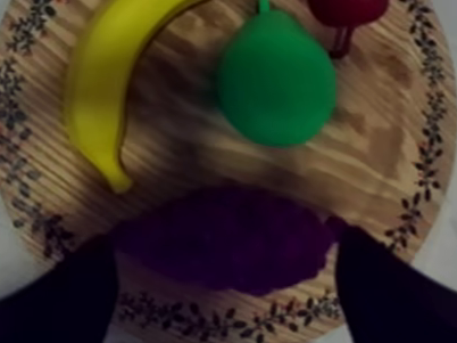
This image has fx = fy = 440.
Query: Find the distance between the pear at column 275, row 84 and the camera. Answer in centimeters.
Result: Around 21.5 cm.
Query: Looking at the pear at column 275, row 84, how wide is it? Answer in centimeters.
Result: Around 6.4 cm.
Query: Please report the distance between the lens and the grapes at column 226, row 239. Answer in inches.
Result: Around 8.2 in.
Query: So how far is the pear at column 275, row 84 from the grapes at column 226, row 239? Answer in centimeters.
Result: Around 7.9 cm.
